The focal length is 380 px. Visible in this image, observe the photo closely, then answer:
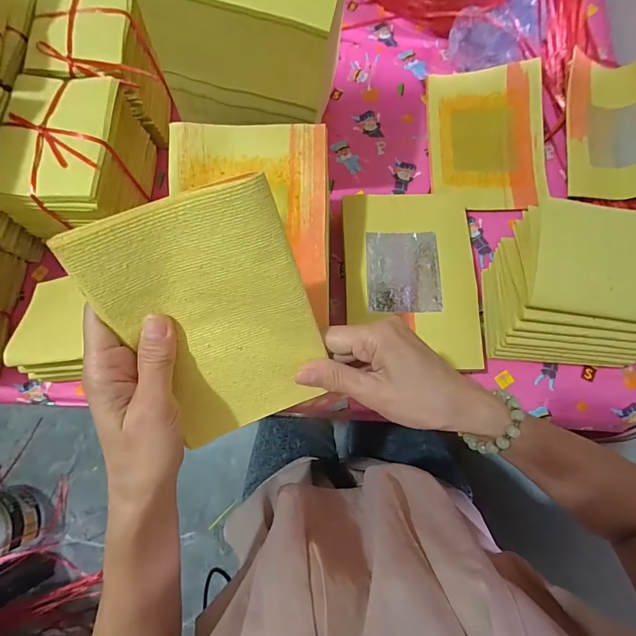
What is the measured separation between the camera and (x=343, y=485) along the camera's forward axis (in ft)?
1.605

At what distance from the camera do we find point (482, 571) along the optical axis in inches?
8.93

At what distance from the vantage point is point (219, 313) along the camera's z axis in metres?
0.237

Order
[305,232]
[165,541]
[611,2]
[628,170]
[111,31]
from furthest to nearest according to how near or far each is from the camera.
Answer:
[611,2], [628,170], [111,31], [305,232], [165,541]

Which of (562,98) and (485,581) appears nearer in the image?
(485,581)

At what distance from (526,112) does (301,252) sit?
1.456 feet

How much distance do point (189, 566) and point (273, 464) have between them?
753mm

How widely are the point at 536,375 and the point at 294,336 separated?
1.229 feet

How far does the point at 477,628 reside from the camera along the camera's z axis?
19.6 cm

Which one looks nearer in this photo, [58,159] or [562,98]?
[58,159]

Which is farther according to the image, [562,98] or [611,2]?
[611,2]

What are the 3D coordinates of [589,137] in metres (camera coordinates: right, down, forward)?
(0.383, -0.255, 0.531)

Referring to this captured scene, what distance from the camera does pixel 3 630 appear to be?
948 mm

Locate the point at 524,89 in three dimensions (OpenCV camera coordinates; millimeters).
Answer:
(307, -339, 558)

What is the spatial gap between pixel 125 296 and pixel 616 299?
0.452 meters

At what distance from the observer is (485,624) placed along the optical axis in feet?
0.640

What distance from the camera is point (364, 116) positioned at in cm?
57.7

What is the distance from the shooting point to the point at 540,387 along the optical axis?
1.553 feet

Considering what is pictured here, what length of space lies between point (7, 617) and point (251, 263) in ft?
4.352

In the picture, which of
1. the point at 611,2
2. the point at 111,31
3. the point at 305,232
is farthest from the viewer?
the point at 611,2

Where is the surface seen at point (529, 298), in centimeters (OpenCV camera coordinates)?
(21.9, -2.0, 38.8)

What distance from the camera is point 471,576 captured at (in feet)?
0.734

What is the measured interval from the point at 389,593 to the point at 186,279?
0.218 meters
